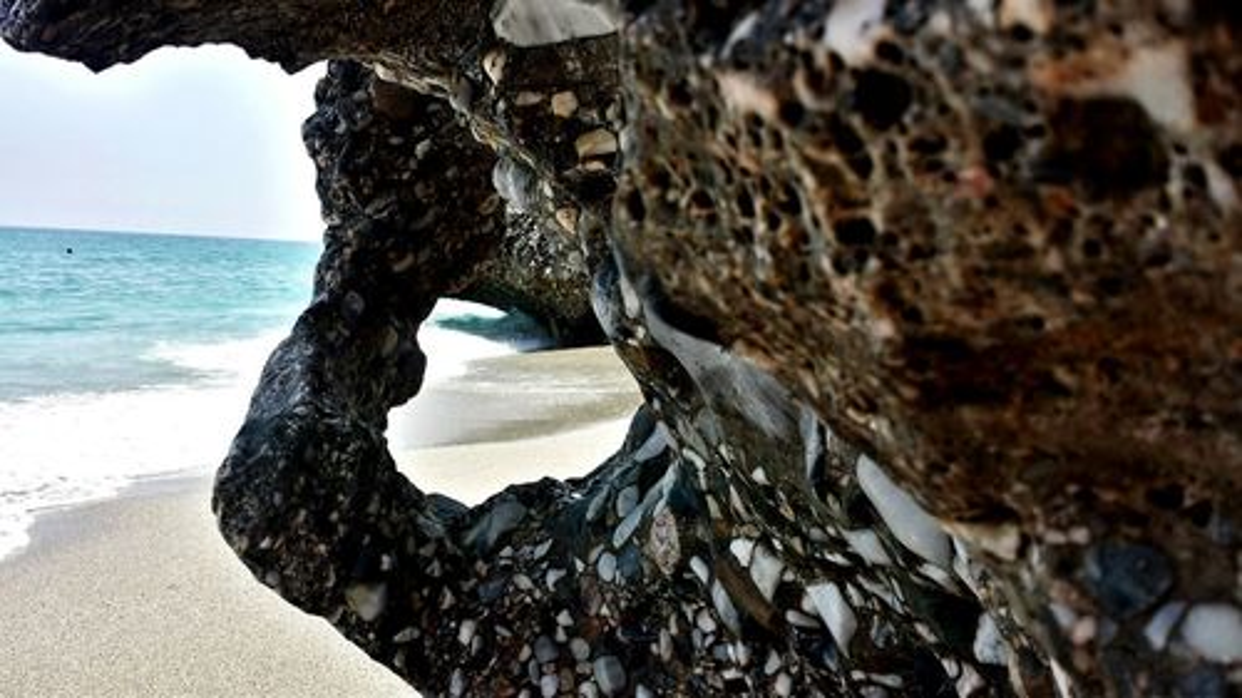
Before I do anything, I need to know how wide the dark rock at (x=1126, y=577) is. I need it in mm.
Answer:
47 mm, roughly.
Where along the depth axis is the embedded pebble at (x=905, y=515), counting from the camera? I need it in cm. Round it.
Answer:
Approximately 109 cm.
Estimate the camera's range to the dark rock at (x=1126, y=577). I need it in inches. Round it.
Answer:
Roughly 35 in from the viewpoint.
